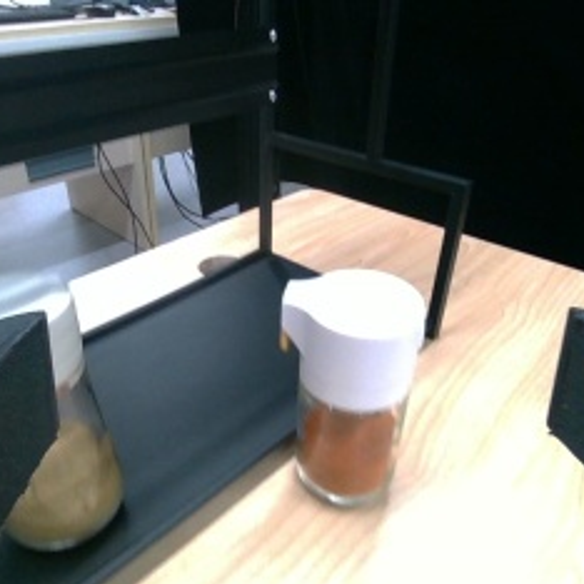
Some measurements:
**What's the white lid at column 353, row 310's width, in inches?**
2.4 inches.

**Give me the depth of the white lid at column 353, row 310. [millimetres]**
259 millimetres.

